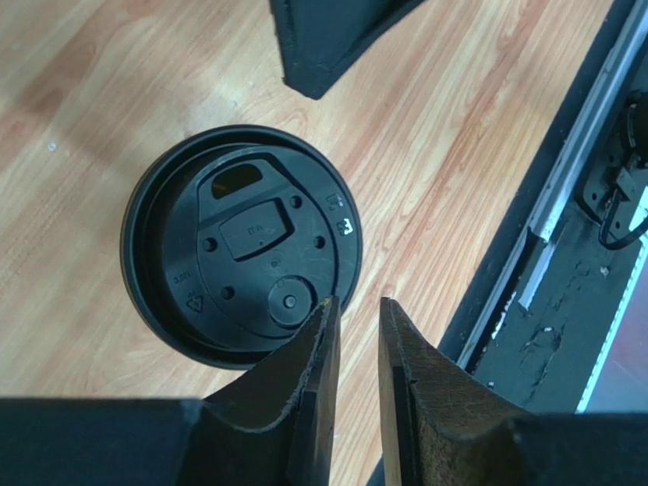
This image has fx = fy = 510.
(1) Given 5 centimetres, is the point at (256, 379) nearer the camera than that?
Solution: nope
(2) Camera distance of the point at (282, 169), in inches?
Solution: About 7.0 inches from the camera.
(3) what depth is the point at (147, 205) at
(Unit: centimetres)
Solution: Somewhere near 17.0 centimetres.
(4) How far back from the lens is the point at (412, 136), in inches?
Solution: 13.0 inches, roughly.
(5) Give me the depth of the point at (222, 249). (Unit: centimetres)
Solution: Somewhere near 17.0 centimetres.
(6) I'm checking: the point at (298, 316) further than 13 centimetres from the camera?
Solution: yep
